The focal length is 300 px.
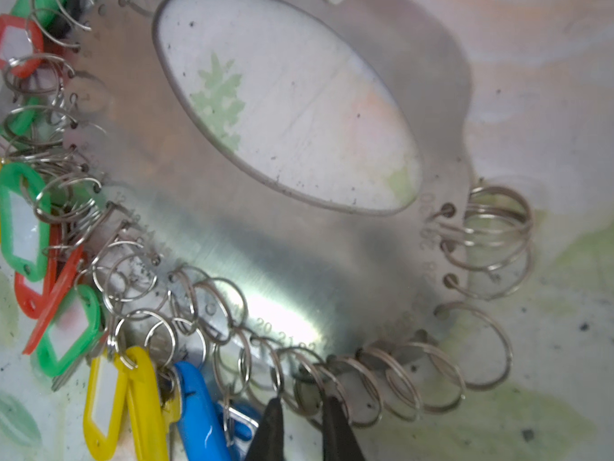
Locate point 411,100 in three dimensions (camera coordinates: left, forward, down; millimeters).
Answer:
(-33, 97, -38)

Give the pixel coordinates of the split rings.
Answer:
(388, 385)

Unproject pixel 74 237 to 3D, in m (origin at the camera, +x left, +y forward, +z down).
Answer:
(0.096, 0.123, 0.003)

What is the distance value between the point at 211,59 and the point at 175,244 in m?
0.07

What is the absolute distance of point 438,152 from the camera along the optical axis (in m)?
0.10

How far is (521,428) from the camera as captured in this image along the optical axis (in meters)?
0.09

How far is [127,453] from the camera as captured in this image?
0.12m

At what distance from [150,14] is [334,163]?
0.09 m

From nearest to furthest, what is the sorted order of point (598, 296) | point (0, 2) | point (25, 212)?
1. point (598, 296)
2. point (25, 212)
3. point (0, 2)

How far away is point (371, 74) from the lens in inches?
3.94

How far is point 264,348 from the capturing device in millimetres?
108

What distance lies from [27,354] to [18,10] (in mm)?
137

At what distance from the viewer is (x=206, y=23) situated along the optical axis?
115mm

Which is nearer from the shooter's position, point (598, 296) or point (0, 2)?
point (598, 296)

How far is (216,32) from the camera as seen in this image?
0.373 ft

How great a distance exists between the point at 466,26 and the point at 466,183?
44 millimetres

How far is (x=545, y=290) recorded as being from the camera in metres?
0.09

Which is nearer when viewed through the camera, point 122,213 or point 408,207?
point 408,207
